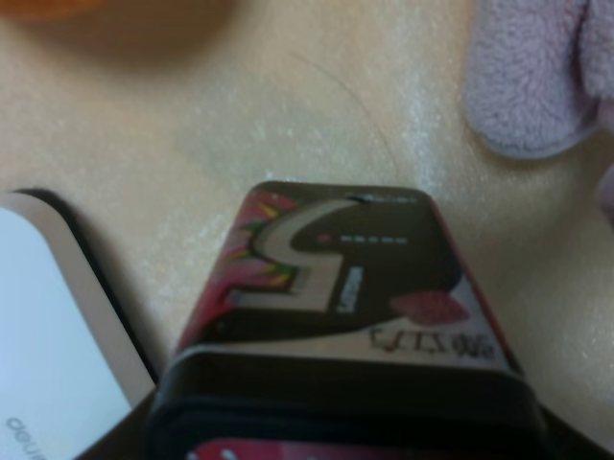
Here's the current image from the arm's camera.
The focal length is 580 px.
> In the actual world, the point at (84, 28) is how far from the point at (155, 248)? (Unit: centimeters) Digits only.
6.2
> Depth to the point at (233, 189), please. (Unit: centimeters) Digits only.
16.3
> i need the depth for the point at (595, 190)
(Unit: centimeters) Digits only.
16.3
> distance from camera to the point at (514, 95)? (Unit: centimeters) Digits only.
11.8
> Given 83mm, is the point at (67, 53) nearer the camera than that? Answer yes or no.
no
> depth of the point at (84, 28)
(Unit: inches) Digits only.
5.7
